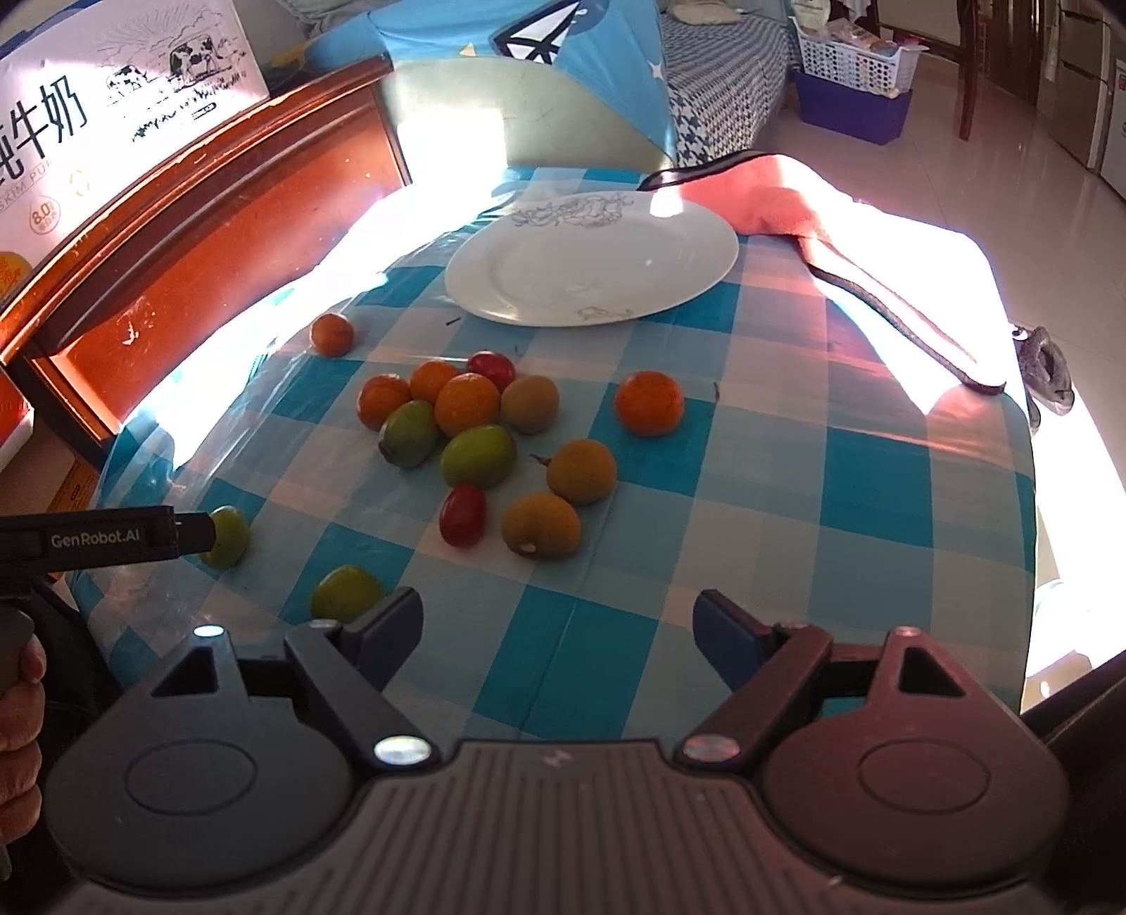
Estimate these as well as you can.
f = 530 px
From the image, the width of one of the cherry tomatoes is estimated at 0.022 m.
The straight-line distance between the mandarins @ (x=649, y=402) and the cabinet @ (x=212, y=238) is 0.399 m.
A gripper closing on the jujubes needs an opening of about 0.036 m.
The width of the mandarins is 0.033 m.
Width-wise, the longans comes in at 0.033 m.
